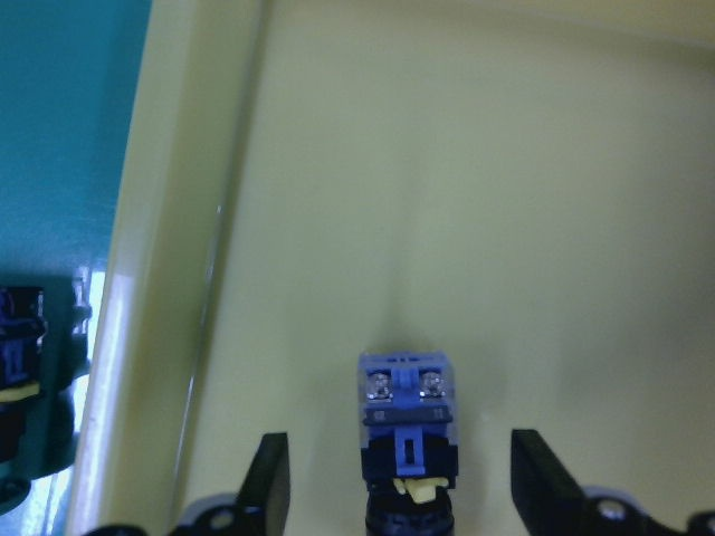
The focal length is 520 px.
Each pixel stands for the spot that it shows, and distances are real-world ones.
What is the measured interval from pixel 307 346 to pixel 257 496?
2.93 inches

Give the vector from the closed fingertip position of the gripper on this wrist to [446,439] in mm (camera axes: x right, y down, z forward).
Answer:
(14, -7, -6)

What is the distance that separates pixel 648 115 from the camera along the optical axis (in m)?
0.183

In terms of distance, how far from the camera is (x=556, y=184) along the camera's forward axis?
7.29 inches

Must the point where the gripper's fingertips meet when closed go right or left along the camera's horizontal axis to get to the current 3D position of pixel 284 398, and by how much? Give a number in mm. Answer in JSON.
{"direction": "left", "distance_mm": 39}

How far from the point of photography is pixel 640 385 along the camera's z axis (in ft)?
0.616

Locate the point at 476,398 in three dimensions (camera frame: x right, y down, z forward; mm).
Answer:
(43, 47, 189)

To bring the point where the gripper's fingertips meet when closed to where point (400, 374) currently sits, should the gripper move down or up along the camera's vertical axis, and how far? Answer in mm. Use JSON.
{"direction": "up", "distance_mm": 25}

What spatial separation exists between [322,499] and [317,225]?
101 millimetres

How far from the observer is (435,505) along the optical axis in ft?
0.516

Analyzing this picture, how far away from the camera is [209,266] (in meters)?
0.186

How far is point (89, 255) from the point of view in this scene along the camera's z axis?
0.626 ft

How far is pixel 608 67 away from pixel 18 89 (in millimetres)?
213

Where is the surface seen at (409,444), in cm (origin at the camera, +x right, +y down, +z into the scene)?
(1.5, 5.3, 15.5)

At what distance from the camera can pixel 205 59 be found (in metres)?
0.164

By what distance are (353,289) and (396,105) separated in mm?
68

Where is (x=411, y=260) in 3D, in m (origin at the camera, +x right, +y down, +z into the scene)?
(0.019, -0.003, 0.187)

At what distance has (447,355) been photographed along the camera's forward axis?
18.9 centimetres

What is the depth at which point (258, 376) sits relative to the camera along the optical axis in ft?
0.624

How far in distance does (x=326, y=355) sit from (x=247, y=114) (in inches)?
3.60

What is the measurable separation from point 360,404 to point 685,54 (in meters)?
0.166

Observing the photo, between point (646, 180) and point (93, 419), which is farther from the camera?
point (646, 180)

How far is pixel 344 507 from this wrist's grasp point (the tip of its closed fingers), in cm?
4.8

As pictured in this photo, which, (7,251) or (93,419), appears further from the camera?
(7,251)

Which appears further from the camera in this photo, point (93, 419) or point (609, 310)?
point (609, 310)
